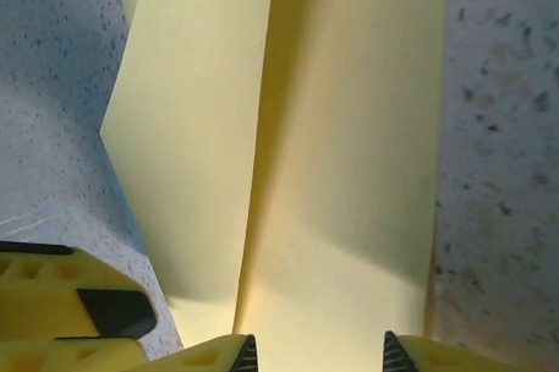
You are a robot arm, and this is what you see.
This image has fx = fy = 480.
How far forward along the gripper's axis does the paper @ (338, 239) sit relative to the gripper's fingertips?
Answer:
Looks like 0.02 m.
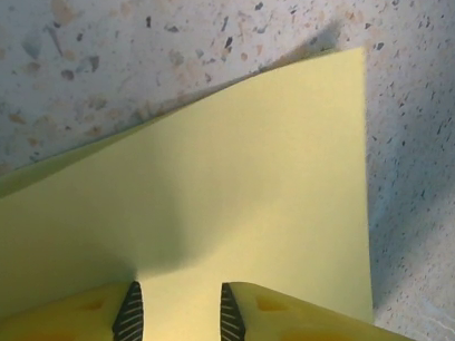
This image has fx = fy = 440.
How far forward along the gripper's axis does the paper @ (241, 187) sit relative to the gripper's fingertips?
Answer:
Looks like 0.02 m.
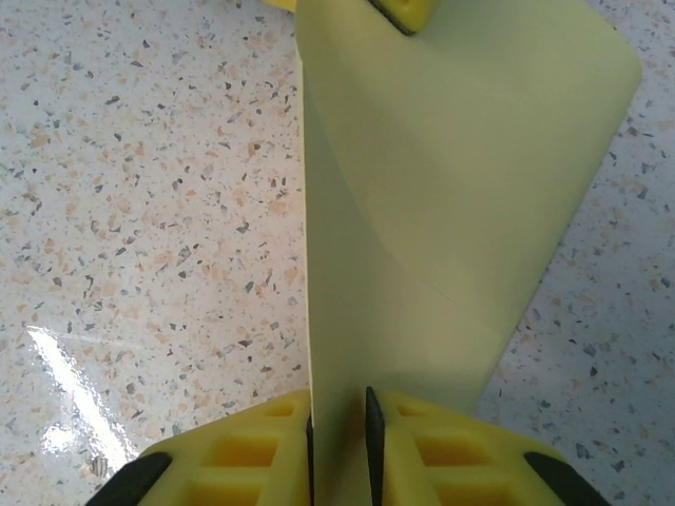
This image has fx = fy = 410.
How far forward along the gripper's axis does the yellow paper @ (458, 137) sit relative to the gripper's fingertips?
Answer:
Looks like 0.06 m.
